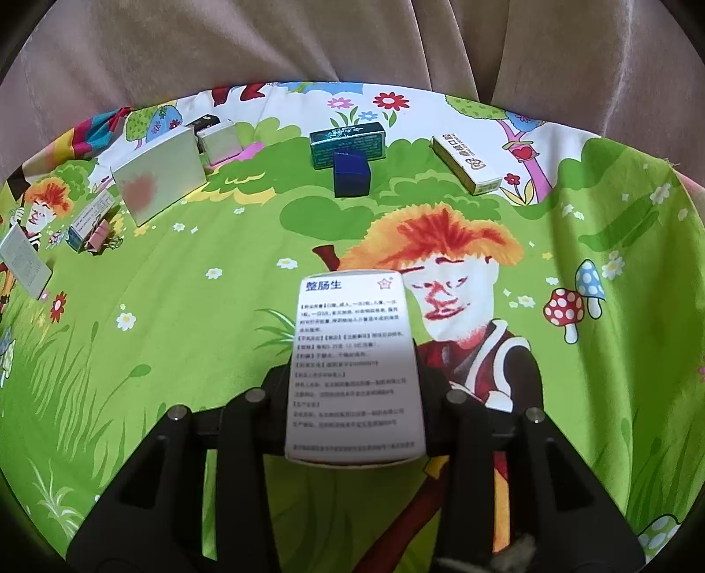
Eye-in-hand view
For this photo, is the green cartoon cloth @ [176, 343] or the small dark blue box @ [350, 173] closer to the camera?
The green cartoon cloth
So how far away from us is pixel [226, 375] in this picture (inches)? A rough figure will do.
5 inches
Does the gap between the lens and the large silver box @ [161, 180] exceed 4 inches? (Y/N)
Y
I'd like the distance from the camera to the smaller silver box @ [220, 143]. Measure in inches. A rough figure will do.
10 inches
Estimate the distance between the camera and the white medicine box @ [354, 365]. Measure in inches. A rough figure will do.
3 inches
